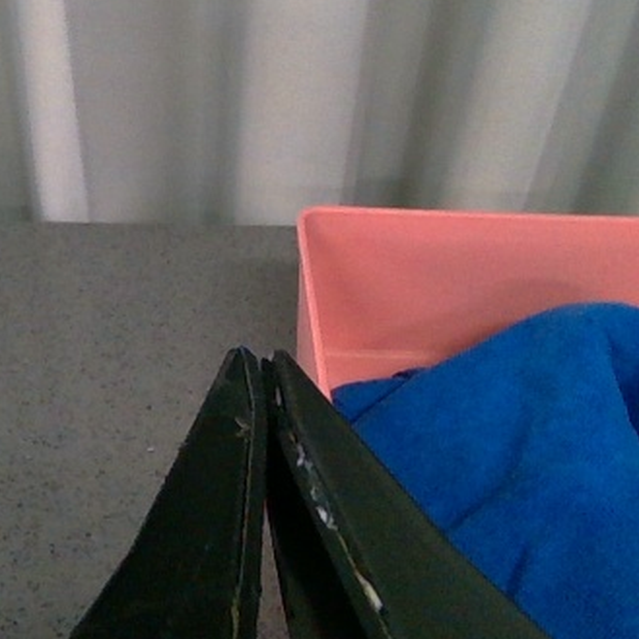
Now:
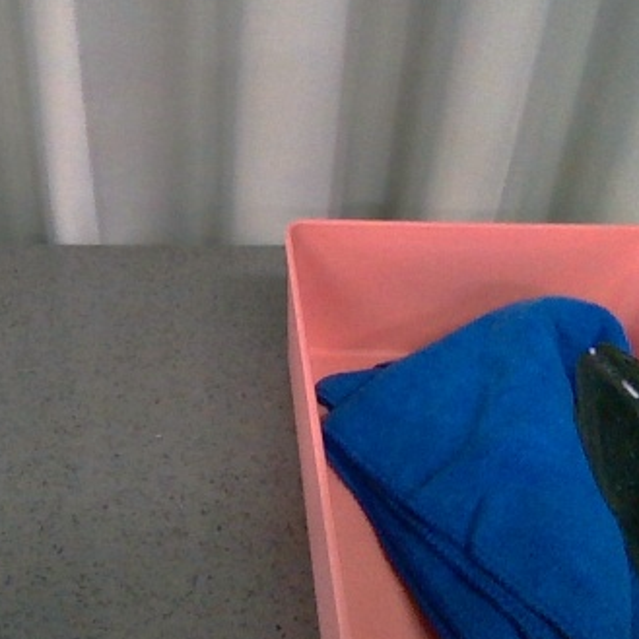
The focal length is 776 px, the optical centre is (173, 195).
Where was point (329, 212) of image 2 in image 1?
[343, 192]
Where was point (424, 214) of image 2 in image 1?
[448, 195]
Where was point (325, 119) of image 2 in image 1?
[341, 89]
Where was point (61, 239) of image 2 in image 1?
[46, 215]
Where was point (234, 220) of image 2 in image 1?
[237, 197]
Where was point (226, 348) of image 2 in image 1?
[226, 345]
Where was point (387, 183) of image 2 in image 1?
[406, 158]
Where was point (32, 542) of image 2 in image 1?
[3, 577]
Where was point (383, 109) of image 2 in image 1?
[405, 78]
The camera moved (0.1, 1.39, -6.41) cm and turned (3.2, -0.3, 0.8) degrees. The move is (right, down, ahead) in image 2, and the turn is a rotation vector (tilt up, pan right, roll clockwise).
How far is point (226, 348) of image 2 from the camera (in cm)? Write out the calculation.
In image 1: (226, 345)
Lens distortion: small
Corrected for the turn = (226, 345) rotated by (-3.2, 0.3, -0.8) degrees = (233, 390)
Shift in y = 390 − 348 = 42 px
Pixels from centre = 390 − 195 = 195 px
Depth = (focal length × move down − pixels from centre × move ahead) / shift = (776 × 1.39 − 195 × (-6.41)) / 42 = (1078.64 − (-1249.95)) / 42 = 2328.59 / 42 = 55.4 cm
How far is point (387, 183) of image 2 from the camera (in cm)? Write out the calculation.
In image 1: (406, 158)
Lens distortion: small
Corrected for the turn = (406, 158) rotated by (-3.2, 0.3, -0.8) degrees = (410, 198)
Shift in x = 410 − 387 = 23 px
Pixels from centre = 410 − 173 = 237 px
Depth = (focal length × move right − pixels from centre × move ahead) / shift = (776 × 0.1 − 237 × (-6.41)) / 23 = (77.6 − (-1519.17)) / 23 = 1596.77 / 23 = 69.4 cm
